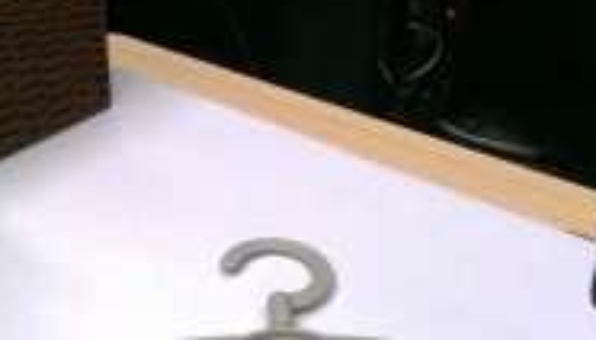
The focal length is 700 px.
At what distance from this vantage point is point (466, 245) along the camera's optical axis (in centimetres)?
44.8

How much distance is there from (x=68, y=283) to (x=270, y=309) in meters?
0.12

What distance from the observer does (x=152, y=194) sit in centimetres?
47.7

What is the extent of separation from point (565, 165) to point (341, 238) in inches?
55.51

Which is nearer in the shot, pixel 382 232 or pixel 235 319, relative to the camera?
pixel 235 319

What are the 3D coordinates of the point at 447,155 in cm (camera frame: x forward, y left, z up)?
(58.1, -11.5, 1.3)

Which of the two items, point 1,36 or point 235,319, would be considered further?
point 1,36

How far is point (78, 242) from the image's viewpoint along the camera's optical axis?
43.0cm

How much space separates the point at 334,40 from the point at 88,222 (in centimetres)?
123.7

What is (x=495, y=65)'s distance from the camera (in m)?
1.77

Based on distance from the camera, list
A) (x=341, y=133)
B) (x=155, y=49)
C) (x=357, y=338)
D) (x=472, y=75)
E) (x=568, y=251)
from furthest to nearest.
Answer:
(x=472, y=75), (x=155, y=49), (x=341, y=133), (x=568, y=251), (x=357, y=338)

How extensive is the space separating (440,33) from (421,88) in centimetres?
14.9

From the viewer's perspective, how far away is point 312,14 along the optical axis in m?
1.61

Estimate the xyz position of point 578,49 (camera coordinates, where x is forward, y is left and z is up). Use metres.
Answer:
(1.567, -0.584, 0.258)

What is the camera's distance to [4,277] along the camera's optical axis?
397 mm

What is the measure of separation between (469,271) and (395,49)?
1.42 metres

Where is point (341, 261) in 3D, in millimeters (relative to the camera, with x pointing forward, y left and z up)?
(430, -24, -53)

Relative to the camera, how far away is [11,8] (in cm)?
46.7

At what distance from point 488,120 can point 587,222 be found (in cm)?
150.1

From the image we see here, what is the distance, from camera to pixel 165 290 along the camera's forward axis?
1.306 feet

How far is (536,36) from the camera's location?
164.5cm

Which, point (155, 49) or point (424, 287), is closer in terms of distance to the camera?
point (424, 287)

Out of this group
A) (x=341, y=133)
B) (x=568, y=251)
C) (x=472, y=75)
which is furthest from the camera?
(x=472, y=75)
